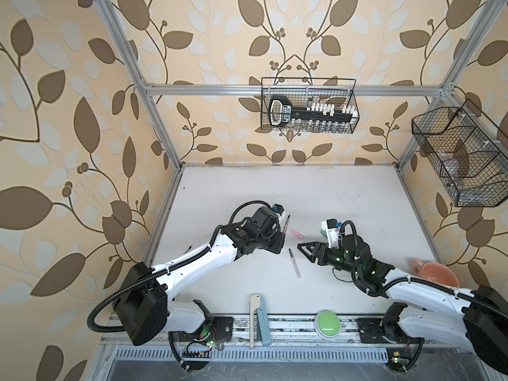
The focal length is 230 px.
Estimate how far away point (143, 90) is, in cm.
92.7
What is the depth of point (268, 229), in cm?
64.5
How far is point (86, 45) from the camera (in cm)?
68.8
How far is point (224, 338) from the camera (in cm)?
73.2
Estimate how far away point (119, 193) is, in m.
0.82
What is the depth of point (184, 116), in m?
1.04
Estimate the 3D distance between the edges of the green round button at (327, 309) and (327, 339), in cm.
8.6
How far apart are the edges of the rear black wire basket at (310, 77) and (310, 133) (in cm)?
22.7
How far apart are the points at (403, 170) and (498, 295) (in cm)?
90.2
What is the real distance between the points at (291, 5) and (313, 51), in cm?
15.8
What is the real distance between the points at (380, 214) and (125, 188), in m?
1.04
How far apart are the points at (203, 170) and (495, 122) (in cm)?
116.2
